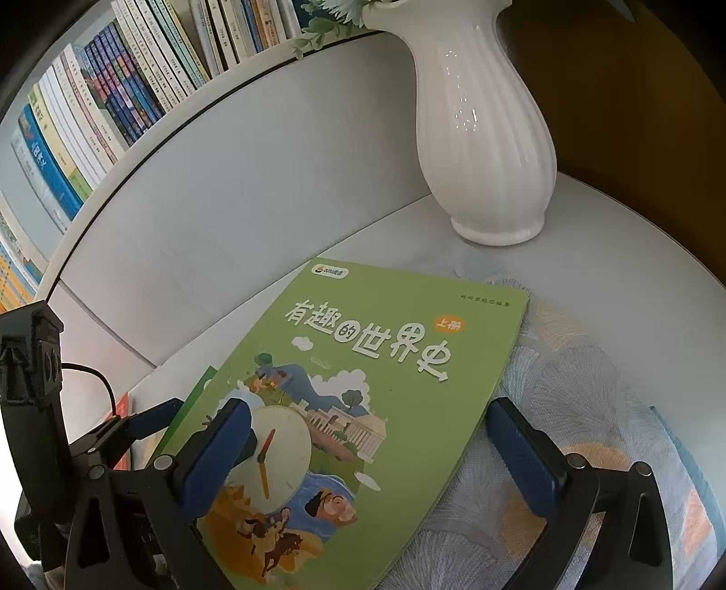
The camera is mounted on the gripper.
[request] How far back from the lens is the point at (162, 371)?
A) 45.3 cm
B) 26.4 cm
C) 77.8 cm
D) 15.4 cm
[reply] B)
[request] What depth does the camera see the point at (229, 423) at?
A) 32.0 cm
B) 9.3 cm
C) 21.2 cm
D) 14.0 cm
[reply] B)
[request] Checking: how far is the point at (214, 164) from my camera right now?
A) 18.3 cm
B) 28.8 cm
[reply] A)
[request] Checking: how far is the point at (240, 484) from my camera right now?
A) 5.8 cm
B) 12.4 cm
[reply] B)
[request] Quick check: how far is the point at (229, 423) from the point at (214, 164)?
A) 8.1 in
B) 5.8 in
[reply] A)
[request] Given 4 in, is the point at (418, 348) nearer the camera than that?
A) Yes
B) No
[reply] B)
